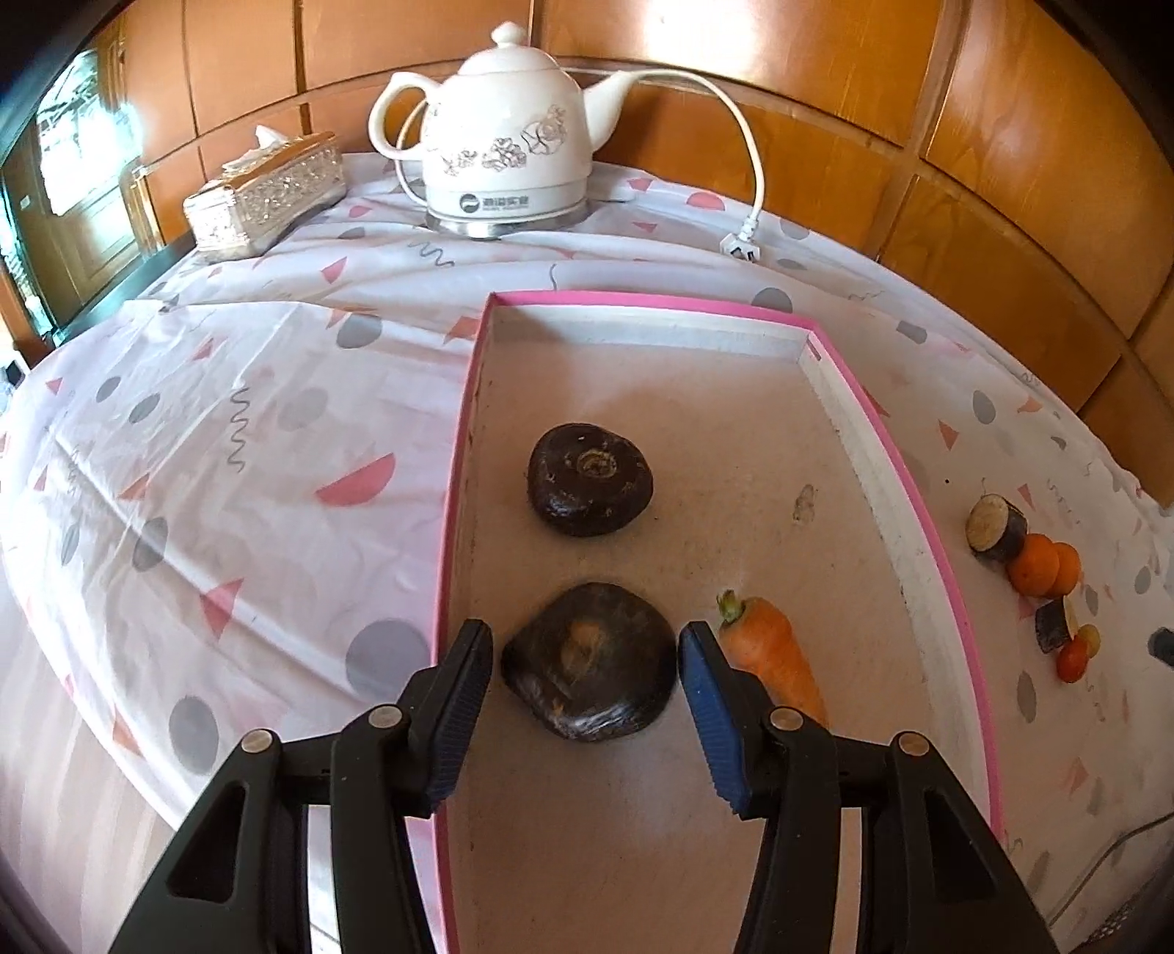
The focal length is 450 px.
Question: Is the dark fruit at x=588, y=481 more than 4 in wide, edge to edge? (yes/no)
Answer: no

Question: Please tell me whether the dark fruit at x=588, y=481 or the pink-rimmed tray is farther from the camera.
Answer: pink-rimmed tray

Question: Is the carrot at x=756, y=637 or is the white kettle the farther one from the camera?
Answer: white kettle

